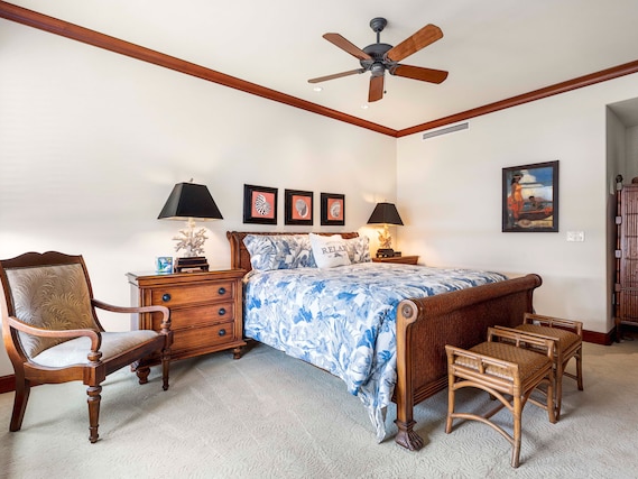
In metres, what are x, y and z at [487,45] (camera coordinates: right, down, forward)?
(1.54, -1.77, 3.24)

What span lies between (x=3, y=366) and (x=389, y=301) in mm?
2975

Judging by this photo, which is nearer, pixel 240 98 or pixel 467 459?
pixel 467 459

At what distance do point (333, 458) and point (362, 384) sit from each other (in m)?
0.42

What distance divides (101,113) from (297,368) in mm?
2851

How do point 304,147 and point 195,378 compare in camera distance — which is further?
point 304,147

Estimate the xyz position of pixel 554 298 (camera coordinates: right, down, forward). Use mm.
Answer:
(2790, 704, 4166)

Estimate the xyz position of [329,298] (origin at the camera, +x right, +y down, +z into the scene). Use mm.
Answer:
(75, 426, 2571)

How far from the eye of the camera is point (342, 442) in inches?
81.8

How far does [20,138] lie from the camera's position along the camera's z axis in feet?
9.45

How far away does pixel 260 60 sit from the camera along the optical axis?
357cm

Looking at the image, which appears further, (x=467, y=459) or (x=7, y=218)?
(x=7, y=218)

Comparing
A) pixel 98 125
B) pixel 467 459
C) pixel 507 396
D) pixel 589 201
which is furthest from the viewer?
pixel 589 201

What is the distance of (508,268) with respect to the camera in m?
4.56

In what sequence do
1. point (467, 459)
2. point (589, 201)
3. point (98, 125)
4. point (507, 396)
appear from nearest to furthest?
point (467, 459), point (507, 396), point (98, 125), point (589, 201)

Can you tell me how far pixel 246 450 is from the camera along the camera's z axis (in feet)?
6.61

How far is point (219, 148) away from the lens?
13.0ft

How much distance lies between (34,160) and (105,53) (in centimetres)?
115

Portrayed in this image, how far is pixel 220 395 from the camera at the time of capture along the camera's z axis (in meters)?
2.69

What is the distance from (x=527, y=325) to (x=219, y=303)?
8.50ft

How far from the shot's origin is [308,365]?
3.32 m

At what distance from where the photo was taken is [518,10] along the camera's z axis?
2727mm

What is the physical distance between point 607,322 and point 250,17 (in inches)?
183
